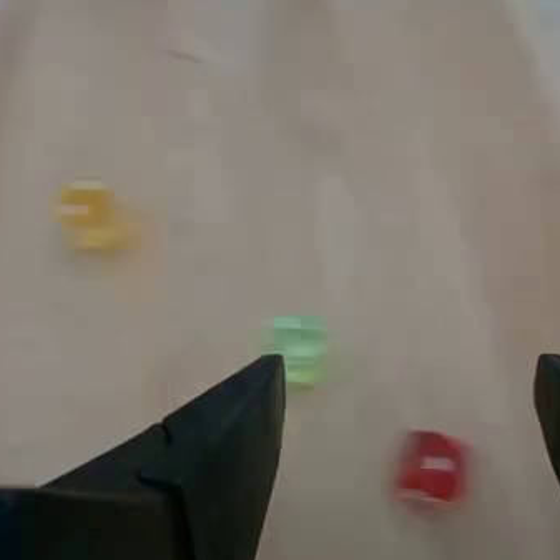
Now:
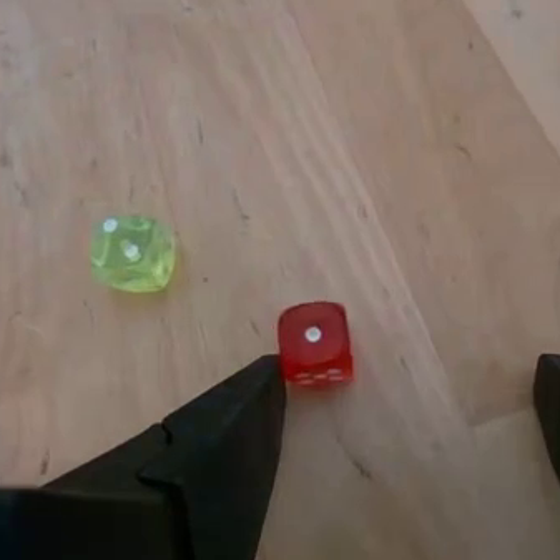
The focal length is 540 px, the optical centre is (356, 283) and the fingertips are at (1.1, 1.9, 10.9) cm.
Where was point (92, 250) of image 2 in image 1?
[265, 337]
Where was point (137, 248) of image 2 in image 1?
[300, 344]
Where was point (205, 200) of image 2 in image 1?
[352, 306]
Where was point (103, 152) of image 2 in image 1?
[271, 241]
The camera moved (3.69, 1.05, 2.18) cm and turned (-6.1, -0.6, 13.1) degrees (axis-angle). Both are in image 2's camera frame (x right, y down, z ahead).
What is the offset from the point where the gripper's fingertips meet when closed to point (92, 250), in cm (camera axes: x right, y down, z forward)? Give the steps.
Match in image 1: (265, 337)
Lens distortion: small
Without the rotation = (265, 337) rotated by (6.1, 0.6, -13.1) degrees = (279, 298)
Shift in x = 279 − 92 = 187 px
Pixels from centre = 279 − 356 = -77 px
Depth = (focal length × move right − pixels from centre × move ahead) ÷ shift = (540 × 3.69 − (-77) × 2.18) ÷ 187 = (1992.6 − (-167.86)) ÷ 187 = 2160.46 ÷ 187 = 11.6 cm
Right of the camera = (x − centre x) × depth ÷ focal length = (92 − 356) × 11.6 ÷ 540 = -5.7 cm
Down from the camera = (y − centre y) × depth ÷ focal length = (250 − 283) × 11.6 ÷ 540 = -0.7 cm
Offset = (right, down, depth) − fingertips = (-5.7, -0.7, 11.6) − (1.1, 1.9, 10.9) = (-6.8, -2.6, 0.7) cm
Between the fingers? no
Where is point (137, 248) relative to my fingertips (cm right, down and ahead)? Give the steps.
Match in image 1: (300, 344)
Lens distortion: small
Without the rotation = (300, 344) rotated by (6.1, 0.6, -13.1) degrees = (315, 297)
Shift in x = 315 − 137 = 178 px
Pixels from centre = 315 − 356 = -41 px
Depth = (focal length × move right − pixels from centre × move ahead) ÷ shift = (540 × 3.69 − (-41) × 2.18) ÷ 178 = (1992.6 − (-89.38)) ÷ 178 = 2081.98 ÷ 178 = 11.7 cm
Right of the camera = (x − centre x) × depth ÷ focal length = (137 − 356) × 11.7 ÷ 540 = -4.7 cm
Down from the camera = (y − centre y) × depth ÷ focal length = (248 − 283) × 11.7 ÷ 540 = -0.8 cm
Offset = (right, down, depth) − fingertips = (-4.7, -0.8, 11.7) − (1.1, 1.9, 10.9) = (-5.8, -2.7, 0.8) cm
Between the fingers? no
